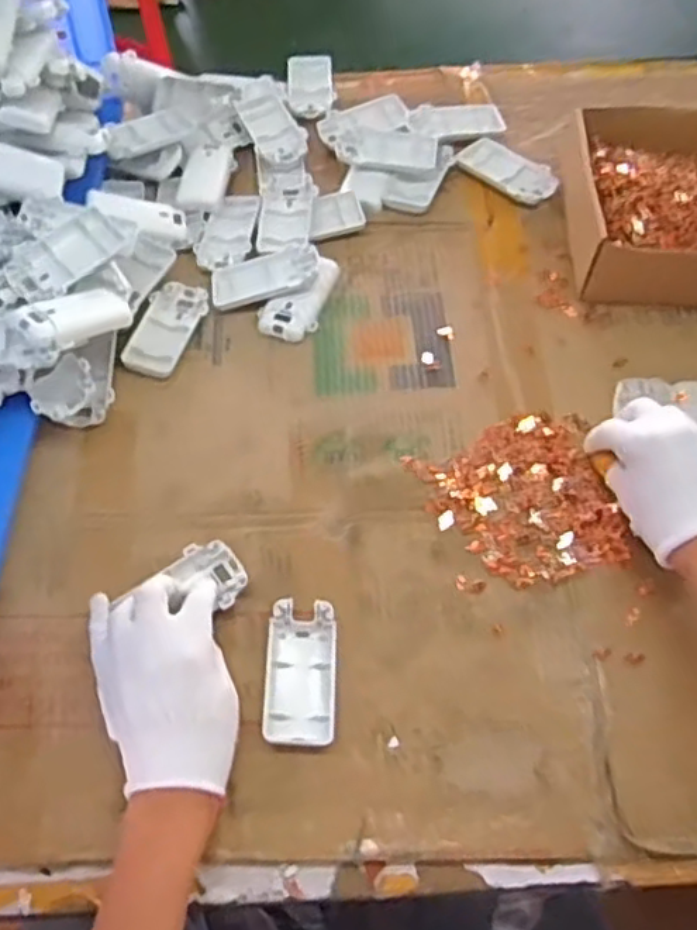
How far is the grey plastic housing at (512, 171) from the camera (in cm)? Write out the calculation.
Edges: (461, 149), (555, 194)
Real span ≈ 10.0 cm
Span in pixels = √((555 − 461)² + (194 − 149)²) = 104 px
Focal length ≈ 830 px
Depth = focal length × real span / span in pixels = 830 × 10.0 / 104 = 79.8 cm
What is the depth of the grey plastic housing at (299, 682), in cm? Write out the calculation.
Edges: (315, 600), (308, 748)
Real span ≈ 10.0 cm
Span in pixels = √((315 − 308)² + (748 − 600)²) = 148 px
Depth = focal length × real span / span in pixels = 830 × 10.0 / 148 = 56.1 cm
